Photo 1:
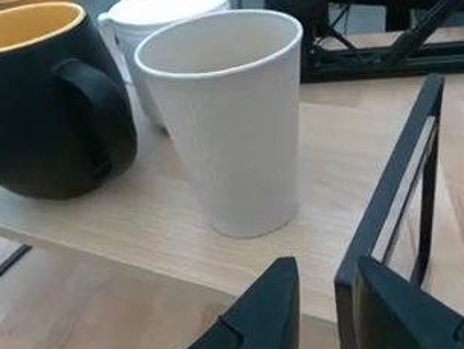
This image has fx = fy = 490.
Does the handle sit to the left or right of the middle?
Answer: Left
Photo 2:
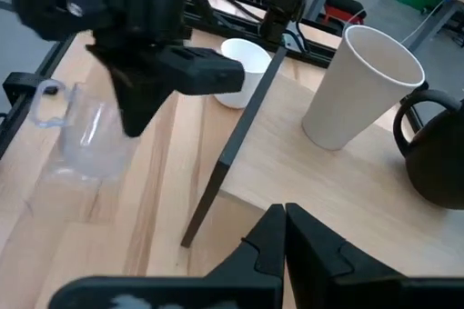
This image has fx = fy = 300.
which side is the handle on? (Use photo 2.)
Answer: Right
